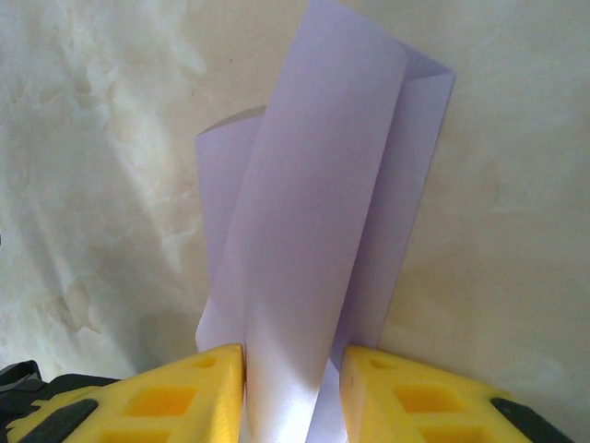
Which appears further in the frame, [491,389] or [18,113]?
[18,113]

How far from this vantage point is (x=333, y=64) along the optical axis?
8.0 centimetres

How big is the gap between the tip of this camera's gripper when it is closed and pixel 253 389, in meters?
0.016

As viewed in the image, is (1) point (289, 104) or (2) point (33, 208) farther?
(2) point (33, 208)

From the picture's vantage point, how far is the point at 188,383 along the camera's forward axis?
0.070 m

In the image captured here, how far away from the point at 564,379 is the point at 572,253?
0.93 inches

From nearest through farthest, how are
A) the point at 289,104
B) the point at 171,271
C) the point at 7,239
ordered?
1. the point at 289,104
2. the point at 171,271
3. the point at 7,239

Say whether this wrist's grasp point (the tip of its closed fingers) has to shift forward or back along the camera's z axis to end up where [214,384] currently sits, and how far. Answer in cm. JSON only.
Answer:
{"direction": "back", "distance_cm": 2.3}

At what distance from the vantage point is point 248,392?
0.098 m

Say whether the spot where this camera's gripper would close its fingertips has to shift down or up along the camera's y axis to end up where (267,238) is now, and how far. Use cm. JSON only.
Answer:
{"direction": "up", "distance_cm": 3.2}

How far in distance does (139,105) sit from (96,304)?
0.324ft

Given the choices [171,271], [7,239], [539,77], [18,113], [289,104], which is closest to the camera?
[539,77]

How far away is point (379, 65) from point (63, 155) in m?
0.159

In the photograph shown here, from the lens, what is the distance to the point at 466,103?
0.225 feet

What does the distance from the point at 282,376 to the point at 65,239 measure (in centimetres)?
14.6

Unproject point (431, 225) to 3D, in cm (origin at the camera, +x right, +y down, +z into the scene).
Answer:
(2.9, 0.0, 7.6)

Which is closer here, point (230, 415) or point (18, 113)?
point (230, 415)

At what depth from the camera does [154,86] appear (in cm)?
12.3

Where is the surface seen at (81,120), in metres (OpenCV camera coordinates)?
(-0.092, -0.045, 0.155)

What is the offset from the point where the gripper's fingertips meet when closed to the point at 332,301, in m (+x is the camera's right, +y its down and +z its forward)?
(0.008, -0.017, -0.008)

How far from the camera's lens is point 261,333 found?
0.095 metres

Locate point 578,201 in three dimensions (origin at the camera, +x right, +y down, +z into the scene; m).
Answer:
(0.048, -0.004, 0.061)

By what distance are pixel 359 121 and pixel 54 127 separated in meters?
0.161

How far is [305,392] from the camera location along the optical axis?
3.61 inches

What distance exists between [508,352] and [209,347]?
83 mm

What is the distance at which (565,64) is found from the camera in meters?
0.059

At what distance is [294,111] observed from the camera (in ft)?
0.279
